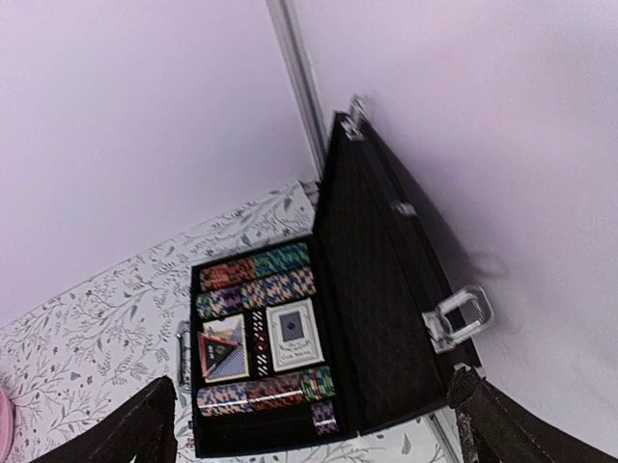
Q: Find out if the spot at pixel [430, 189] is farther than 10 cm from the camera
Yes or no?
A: Yes
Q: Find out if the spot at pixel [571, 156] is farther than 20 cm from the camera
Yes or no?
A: No
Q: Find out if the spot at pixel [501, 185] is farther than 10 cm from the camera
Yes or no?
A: Yes
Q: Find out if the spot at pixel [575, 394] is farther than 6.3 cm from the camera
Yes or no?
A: Yes
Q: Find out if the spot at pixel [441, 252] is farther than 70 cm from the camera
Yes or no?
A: No
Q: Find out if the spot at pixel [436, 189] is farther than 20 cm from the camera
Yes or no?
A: Yes
